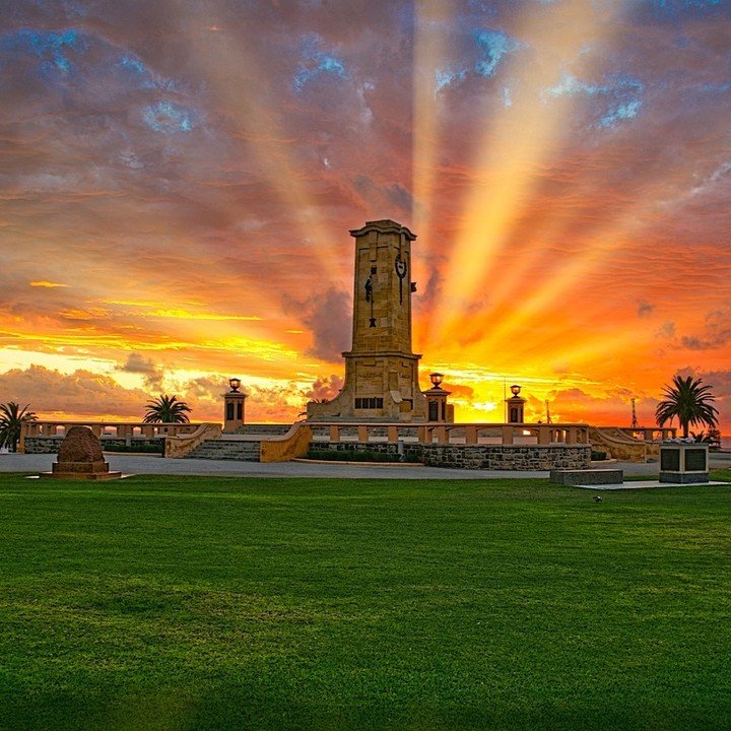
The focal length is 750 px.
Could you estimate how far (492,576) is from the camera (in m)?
8.95

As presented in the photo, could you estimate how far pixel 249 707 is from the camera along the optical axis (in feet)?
16.9

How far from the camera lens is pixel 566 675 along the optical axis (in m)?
5.78

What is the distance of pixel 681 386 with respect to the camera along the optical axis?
57562 mm

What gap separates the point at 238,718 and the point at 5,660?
2.23 m

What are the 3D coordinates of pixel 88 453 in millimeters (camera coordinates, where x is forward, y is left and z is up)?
(22672, 8367, -2656)

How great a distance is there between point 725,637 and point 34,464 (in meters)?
28.6

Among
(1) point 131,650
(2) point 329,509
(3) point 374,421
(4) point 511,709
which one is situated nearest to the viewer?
(4) point 511,709

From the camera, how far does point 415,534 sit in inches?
472

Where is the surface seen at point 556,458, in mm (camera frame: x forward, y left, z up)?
(31719, -8098, -3931)

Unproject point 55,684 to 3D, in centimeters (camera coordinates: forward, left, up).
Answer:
(550, 228, -234)

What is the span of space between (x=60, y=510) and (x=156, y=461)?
19.1 m

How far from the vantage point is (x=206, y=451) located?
37.0 metres

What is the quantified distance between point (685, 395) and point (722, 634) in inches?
2156

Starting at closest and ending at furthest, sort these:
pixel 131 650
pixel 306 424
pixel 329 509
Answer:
pixel 131 650 → pixel 329 509 → pixel 306 424

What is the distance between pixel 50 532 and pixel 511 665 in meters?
8.37

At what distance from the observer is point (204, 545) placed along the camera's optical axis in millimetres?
10664

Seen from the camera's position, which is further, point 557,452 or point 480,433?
point 480,433

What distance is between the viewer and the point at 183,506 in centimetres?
1545

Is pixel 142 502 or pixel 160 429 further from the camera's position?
pixel 160 429

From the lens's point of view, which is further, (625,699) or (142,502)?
(142,502)

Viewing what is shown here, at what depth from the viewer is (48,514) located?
1383cm

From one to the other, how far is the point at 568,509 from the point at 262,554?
8101 millimetres
